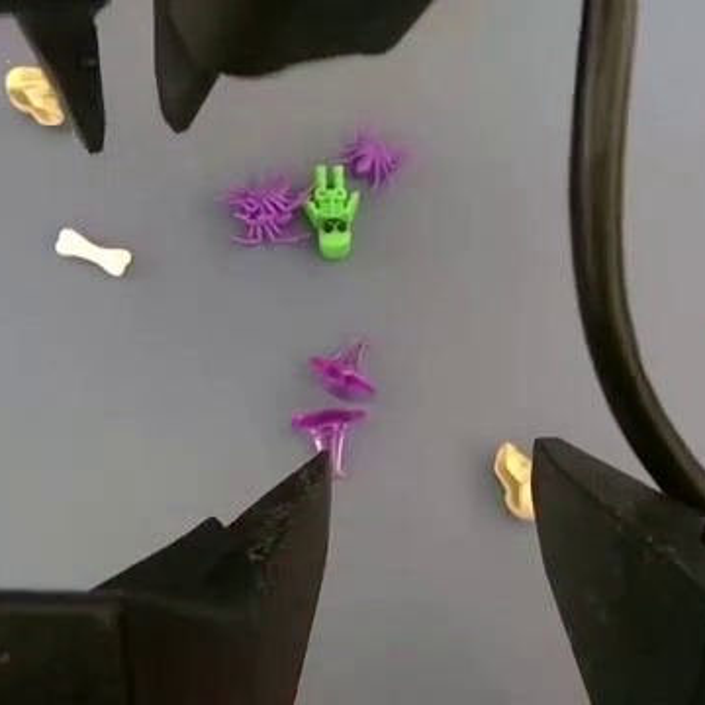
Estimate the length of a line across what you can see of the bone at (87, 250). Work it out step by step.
Physical span ≈ 2.6 cm
Edges: (57, 239), (127, 265)
Apparent span = √((127 - 57)² + (265 - 239)²) = 75 px
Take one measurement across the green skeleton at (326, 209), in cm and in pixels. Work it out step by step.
Physical span ≈ 1.7 cm
Edges: (306, 206), (354, 215)
Apparent span = √((354 - 306)² + (215 - 206)²) = 49 px
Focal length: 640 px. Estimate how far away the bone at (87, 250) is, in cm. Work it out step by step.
Distance from the camera = focal length × physical span / apparent span = 640 × 2.6 / 75 = 22.2 cm
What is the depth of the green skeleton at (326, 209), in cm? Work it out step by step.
Distance from the camera = focal length × physical span / apparent span = 640 × 1.7 / 49 = 22.2 cm
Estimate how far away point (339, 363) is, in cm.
21.0
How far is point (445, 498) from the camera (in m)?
0.200
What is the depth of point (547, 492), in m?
0.096
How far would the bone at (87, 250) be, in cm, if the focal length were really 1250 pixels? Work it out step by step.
Distance from the camera = focal length × physical span / apparent span = 1250 × 2.6 / 75 = 43.3 cm
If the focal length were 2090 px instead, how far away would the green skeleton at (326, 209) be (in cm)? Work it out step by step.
Distance from the camera = focal length × physical span / apparent span = 2090 × 1.7 / 49 = 72.5 cm
